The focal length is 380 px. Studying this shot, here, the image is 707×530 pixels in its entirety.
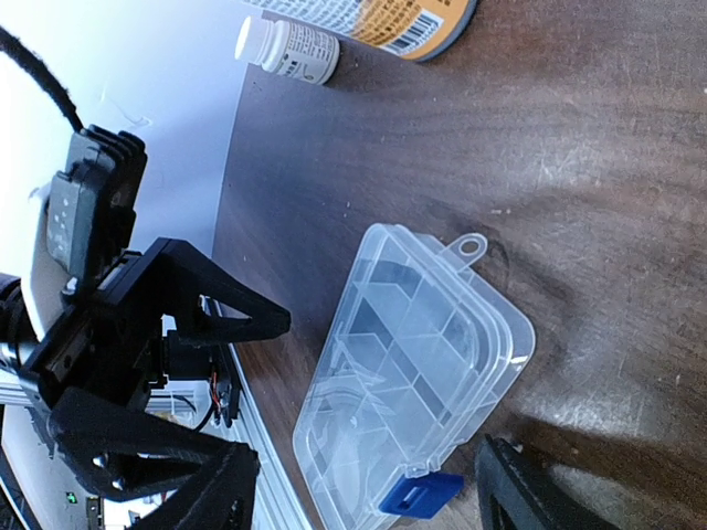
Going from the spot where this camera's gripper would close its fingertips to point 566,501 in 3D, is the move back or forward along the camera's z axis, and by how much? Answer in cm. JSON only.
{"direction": "back", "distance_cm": 3.6}

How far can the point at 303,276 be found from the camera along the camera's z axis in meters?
0.226

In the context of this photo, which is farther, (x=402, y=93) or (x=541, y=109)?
(x=402, y=93)

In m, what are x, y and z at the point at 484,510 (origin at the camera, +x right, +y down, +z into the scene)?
(0.036, 0.070, 0.086)

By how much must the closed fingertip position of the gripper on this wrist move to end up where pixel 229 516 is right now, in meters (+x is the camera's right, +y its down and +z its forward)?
(-0.035, 0.010, -0.016)

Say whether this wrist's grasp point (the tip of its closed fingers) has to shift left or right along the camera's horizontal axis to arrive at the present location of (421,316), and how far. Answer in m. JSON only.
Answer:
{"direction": "right", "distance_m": 0.018}

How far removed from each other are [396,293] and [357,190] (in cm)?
6.7

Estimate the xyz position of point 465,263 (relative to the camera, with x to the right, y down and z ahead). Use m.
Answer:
(0.033, 0.000, 0.113)

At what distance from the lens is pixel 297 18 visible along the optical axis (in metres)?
0.111

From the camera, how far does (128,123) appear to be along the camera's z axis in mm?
458

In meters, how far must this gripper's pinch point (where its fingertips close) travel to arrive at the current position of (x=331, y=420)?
0.065

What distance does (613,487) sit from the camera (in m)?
0.064

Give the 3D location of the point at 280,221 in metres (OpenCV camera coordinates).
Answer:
(-0.058, -0.030, 0.270)

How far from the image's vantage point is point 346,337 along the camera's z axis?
149mm

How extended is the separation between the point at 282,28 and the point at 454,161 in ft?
0.464

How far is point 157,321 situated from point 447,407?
170 millimetres

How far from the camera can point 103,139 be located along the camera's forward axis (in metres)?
0.104

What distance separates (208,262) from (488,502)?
174 mm

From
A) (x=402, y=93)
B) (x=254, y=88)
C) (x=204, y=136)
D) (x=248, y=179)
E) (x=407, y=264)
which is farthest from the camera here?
(x=204, y=136)

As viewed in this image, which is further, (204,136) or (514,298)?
(204,136)

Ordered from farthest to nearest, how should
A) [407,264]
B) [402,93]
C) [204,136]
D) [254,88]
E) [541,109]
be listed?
1. [204,136]
2. [254,88]
3. [402,93]
4. [407,264]
5. [541,109]

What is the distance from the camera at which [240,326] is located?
0.206 meters

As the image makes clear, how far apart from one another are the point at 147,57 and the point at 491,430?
0.593m

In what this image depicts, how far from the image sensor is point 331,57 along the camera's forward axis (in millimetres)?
203

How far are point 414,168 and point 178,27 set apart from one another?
0.512m

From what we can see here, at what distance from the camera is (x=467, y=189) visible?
0.117 meters
